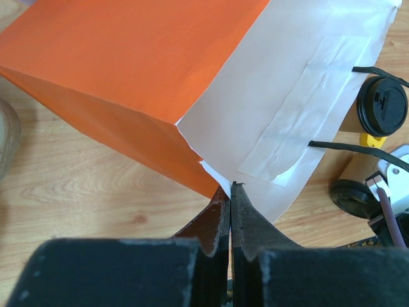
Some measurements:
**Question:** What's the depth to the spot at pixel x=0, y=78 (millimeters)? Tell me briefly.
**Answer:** I'd say 325 mm.

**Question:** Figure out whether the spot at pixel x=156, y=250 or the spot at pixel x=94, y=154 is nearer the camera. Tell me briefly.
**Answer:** The spot at pixel x=156, y=250 is in front.

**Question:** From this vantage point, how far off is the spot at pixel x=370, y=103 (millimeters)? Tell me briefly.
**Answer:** It's about 356 mm away.

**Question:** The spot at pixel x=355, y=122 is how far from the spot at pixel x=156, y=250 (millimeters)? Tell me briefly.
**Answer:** I get 419 mm.

